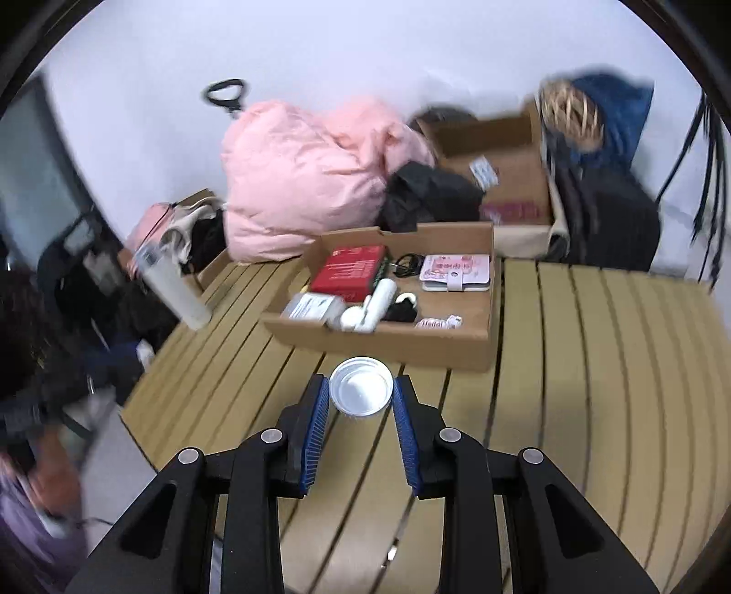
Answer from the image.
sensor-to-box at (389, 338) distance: 0.306 m
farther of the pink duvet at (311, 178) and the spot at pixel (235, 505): The pink duvet at (311, 178)
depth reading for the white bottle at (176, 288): 0.480 m
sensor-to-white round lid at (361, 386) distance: 0.122 m
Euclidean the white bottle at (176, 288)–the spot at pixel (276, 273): 0.223 m
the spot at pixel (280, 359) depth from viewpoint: 0.414 m
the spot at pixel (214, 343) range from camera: 0.497 m
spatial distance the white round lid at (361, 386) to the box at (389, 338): 0.186 m
